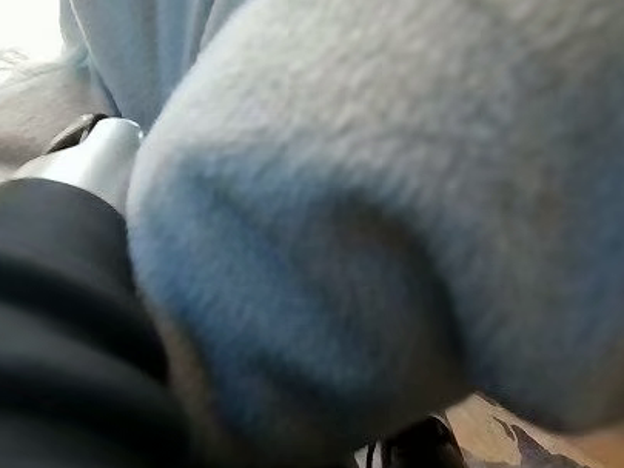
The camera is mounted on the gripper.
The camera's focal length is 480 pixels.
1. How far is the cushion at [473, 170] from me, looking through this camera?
Depth: 2.1 inches.
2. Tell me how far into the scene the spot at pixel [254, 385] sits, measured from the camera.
Approximately 2.4 inches.
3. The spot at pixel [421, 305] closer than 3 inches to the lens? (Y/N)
Y
